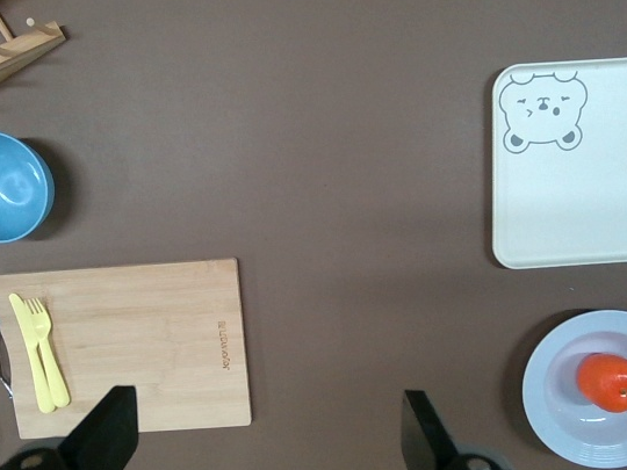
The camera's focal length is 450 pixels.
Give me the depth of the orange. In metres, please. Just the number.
0.601
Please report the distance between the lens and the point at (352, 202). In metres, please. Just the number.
0.605
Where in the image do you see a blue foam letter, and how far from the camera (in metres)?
not in this picture
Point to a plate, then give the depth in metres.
(556, 407), 0.641 metres
